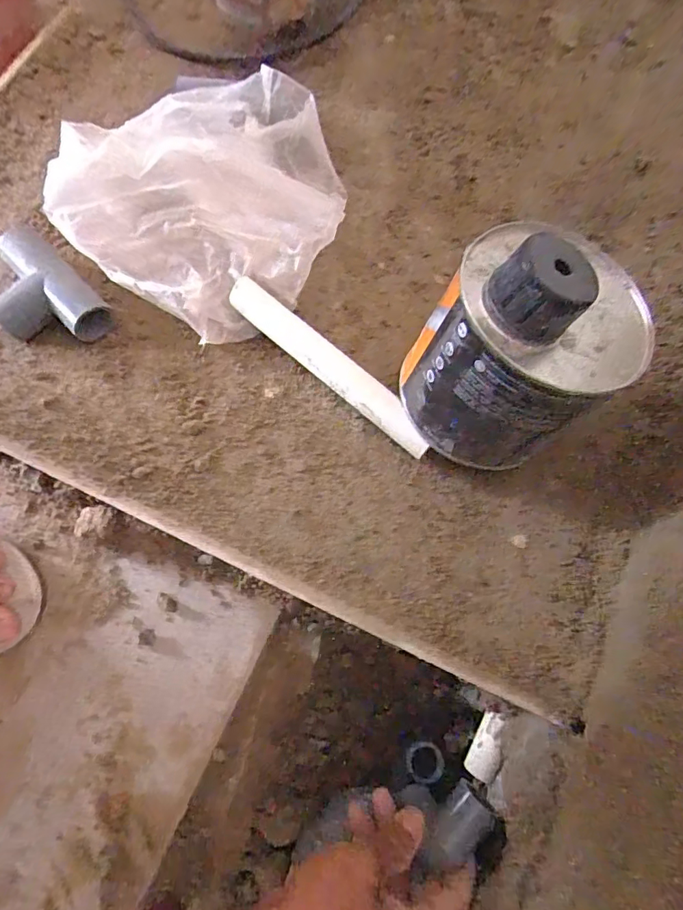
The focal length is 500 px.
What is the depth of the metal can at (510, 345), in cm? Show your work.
Edges: (410, 422), (624, 270)
Physical span: about 14.0 cm
Apparent span = sqrt((624 - 410)^2 + (422 - 270)^2) = 262 px
Distance from the camera = focal length * physical span / apparent span = 500 * 14.0 / 262 = 26.7 cm
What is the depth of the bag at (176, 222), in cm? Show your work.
Edges: (42, 205), (346, 205)
Physical span: about 20.1 cm
Apparent span = 346 - 42 = 304 px
Distance from the camera = focal length * physical span / apparent span = 500 * 20.1 / 304 = 33.1 cm
